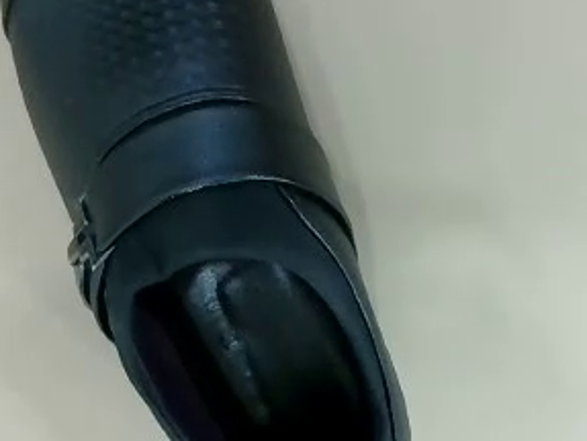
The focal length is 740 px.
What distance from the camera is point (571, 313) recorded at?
285mm

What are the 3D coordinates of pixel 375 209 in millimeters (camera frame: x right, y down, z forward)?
(30, -4, 273)

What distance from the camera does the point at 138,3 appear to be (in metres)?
0.196

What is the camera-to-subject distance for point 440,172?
270 millimetres

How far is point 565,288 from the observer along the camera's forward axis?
0.282 metres

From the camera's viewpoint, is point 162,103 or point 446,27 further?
point 446,27

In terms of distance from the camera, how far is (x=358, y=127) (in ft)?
0.871

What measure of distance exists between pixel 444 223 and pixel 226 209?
0.127m

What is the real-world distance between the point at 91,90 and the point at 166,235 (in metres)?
0.054

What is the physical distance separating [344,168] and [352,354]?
9.7 centimetres

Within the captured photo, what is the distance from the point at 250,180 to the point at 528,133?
0.137 metres

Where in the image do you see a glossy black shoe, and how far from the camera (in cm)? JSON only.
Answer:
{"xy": [197, 180], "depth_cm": 17.3}

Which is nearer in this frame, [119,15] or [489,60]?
[119,15]

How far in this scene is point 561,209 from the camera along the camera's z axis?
27.5cm

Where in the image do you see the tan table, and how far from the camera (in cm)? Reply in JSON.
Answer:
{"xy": [581, 139], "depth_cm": 26.8}

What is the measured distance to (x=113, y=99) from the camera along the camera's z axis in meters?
0.192

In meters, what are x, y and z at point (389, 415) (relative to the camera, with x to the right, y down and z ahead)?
(0.026, 0.053, 0.195)

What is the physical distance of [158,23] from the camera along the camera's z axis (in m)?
0.194

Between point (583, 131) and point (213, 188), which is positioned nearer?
point (213, 188)

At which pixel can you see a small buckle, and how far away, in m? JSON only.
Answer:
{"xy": [80, 262], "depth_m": 0.193}
